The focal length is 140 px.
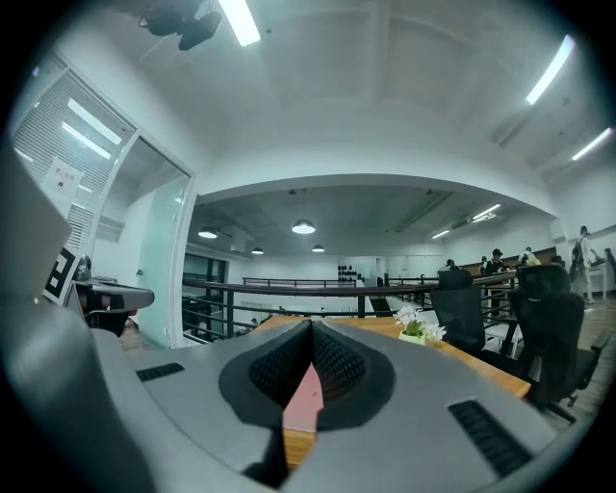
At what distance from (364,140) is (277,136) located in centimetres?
115.2

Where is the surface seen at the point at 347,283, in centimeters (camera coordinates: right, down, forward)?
(155.0, 150.0, 618.8)

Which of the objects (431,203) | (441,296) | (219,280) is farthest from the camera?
(219,280)

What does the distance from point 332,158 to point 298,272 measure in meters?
5.414

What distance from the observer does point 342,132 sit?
1.550m

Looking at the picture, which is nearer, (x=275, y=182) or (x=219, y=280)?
(x=275, y=182)

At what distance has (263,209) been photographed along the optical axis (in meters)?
4.421

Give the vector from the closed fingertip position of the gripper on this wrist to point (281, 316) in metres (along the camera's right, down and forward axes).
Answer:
(-0.244, 0.489, 0.996)

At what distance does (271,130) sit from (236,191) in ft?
3.423

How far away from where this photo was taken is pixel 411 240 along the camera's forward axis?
5553 mm

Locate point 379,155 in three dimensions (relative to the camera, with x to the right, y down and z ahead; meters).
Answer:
(0.777, -1.088, 1.427)

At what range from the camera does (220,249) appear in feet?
16.783

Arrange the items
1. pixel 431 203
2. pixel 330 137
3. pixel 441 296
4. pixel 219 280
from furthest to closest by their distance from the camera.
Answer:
1. pixel 219 280
2. pixel 431 203
3. pixel 330 137
4. pixel 441 296

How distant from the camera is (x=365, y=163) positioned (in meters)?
1.430

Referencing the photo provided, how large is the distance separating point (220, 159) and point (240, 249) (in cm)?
368.9

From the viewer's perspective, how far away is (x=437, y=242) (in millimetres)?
5277

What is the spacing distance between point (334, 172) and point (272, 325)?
1530mm

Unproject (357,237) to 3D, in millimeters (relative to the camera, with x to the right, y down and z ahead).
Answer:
(1891, -505, 5948)

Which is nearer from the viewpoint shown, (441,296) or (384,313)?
(441,296)

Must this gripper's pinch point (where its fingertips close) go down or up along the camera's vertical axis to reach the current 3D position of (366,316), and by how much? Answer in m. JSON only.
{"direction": "down", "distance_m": 0.574}

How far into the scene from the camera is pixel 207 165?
5.634ft

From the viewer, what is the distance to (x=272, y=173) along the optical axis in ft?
5.133

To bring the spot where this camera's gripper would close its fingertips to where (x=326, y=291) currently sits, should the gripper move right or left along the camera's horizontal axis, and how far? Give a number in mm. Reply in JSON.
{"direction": "right", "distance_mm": 137}

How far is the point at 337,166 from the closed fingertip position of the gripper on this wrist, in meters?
1.696

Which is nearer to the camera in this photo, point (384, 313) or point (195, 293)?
point (384, 313)

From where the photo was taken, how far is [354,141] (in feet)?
4.933

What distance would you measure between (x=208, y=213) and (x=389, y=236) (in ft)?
23.101
